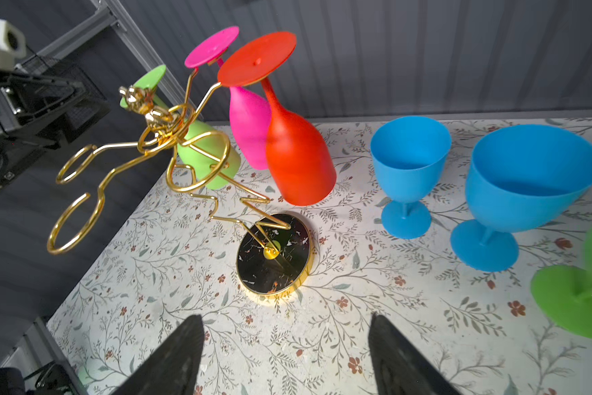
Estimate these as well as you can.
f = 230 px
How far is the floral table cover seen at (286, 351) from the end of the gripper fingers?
0.302 metres
